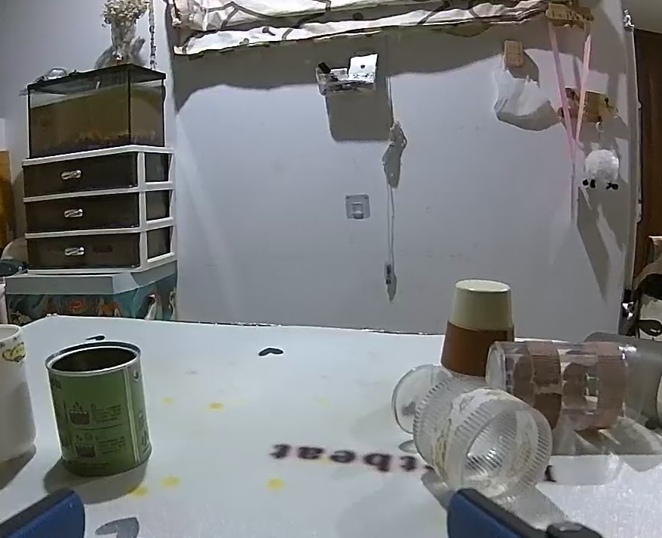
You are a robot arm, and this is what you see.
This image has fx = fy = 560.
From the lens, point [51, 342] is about twenty-eight inches away.
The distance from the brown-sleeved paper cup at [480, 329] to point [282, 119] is thirty-seven inches.
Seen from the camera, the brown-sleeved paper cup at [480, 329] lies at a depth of twenty inches.
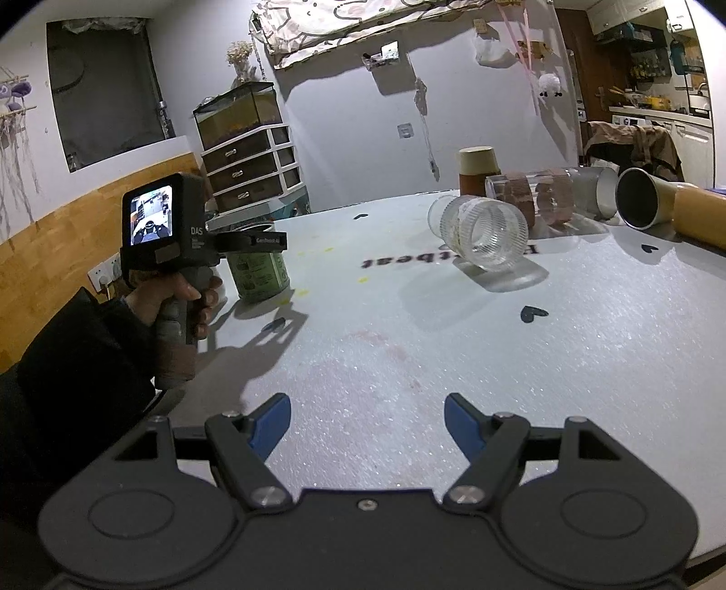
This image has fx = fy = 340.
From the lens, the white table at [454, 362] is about nine inches away.
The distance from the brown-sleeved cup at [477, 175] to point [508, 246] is eight inches.
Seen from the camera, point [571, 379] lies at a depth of eight inches.
